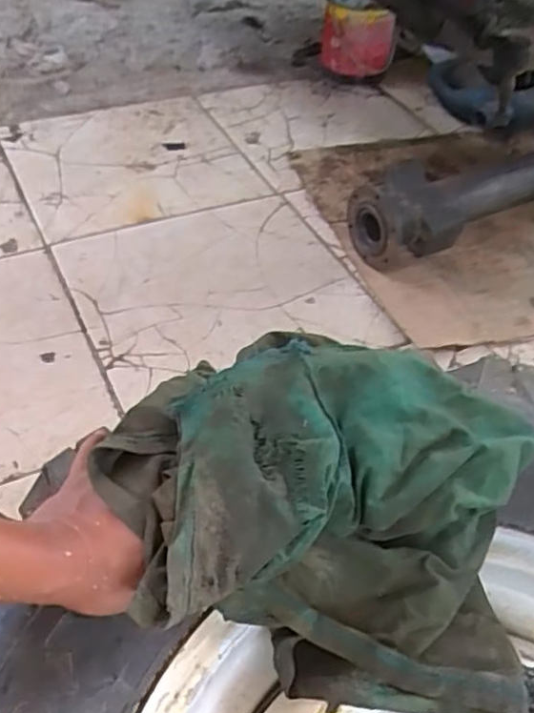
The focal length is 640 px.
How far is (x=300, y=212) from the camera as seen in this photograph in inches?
42.34

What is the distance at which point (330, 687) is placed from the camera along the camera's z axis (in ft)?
1.312

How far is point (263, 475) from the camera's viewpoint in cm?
39.8

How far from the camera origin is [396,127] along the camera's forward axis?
130.1 cm

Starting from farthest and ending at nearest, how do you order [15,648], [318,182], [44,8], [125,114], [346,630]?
[44,8] → [125,114] → [318,182] → [346,630] → [15,648]

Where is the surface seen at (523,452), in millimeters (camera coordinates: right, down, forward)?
(178, 67, 439)

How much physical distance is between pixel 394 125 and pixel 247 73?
34.7 centimetres

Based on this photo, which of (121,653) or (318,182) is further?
(318,182)

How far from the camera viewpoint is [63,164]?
1126 millimetres

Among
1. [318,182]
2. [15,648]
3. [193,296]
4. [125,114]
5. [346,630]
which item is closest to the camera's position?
[15,648]

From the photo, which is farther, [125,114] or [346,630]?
[125,114]

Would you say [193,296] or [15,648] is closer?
[15,648]

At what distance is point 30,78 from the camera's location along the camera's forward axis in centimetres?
138.7

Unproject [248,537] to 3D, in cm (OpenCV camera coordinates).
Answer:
(-1.1, 11.0, 38.3)

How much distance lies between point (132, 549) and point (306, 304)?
1.943ft

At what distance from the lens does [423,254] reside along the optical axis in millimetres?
980

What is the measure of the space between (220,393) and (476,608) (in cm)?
23.9

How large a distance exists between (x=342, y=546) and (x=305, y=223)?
714mm

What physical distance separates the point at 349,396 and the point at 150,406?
0.457 ft

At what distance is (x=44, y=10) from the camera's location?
1.652 m

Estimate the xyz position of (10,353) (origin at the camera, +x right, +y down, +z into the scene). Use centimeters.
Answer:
(-32.7, -0.4, 81.1)

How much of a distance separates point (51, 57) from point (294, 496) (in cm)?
138.0

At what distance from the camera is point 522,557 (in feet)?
1.545
